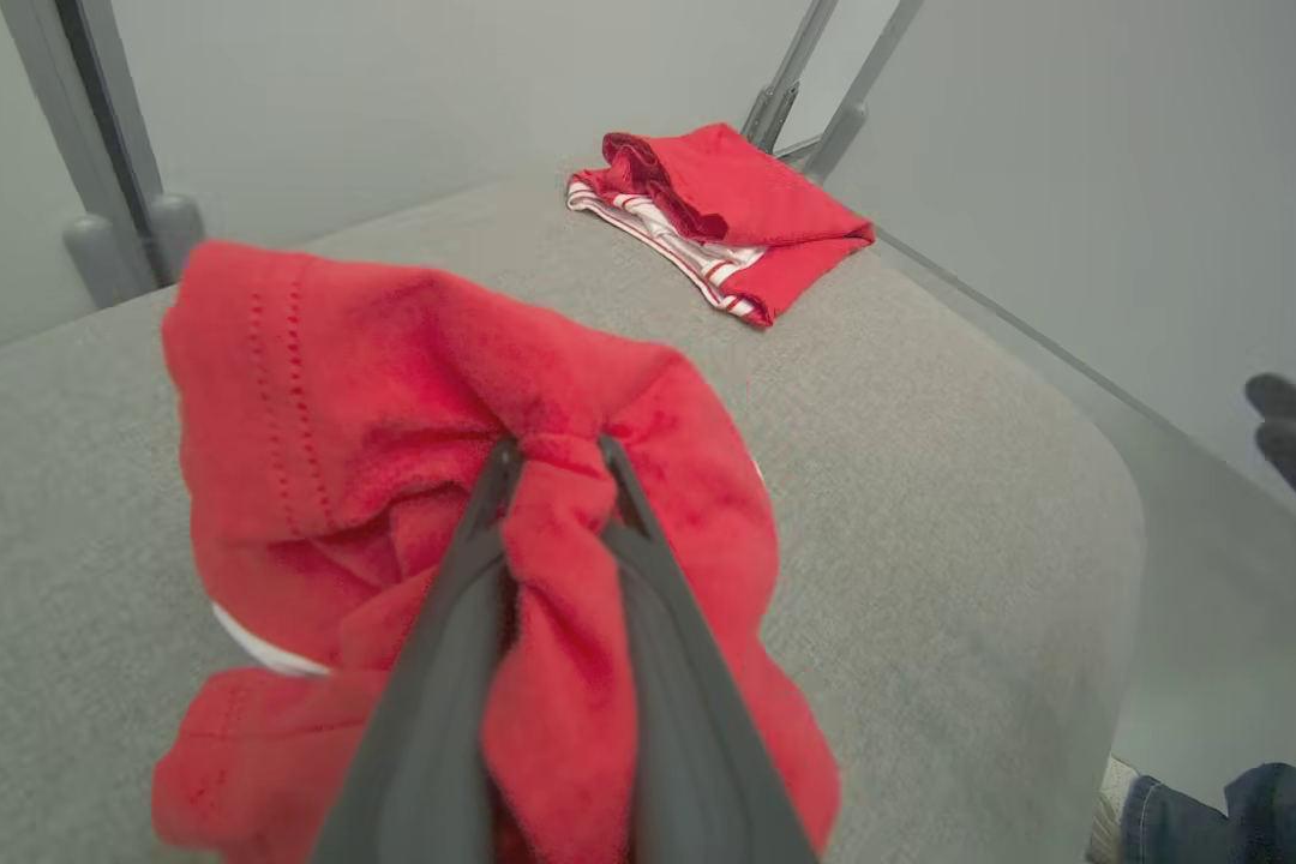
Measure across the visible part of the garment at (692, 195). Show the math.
Physical span ≈ 18.4 cm
Opposite edges: (606, 137), (815, 280)
Apparent span = √((815 − 606)² + (280 − 137)²) = 253 px
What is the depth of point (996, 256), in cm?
104.1
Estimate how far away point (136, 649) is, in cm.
19.1
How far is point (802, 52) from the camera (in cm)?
101.6
